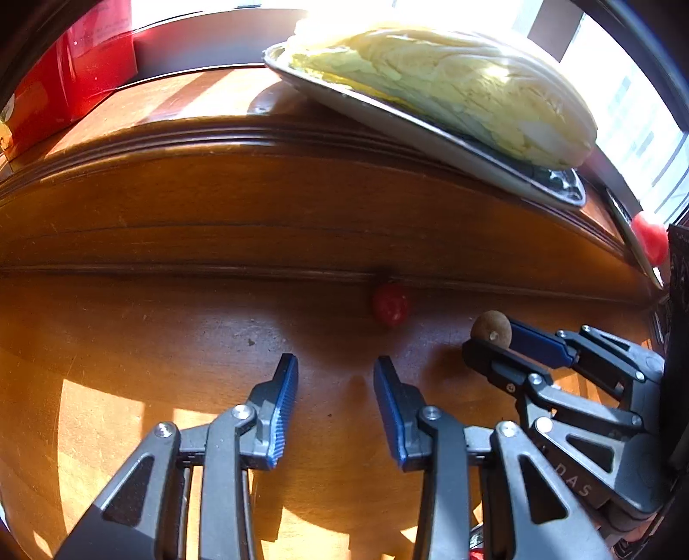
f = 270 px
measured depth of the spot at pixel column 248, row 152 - 87 mm
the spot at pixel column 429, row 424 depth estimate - 70 mm
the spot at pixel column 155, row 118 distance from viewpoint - 77 mm
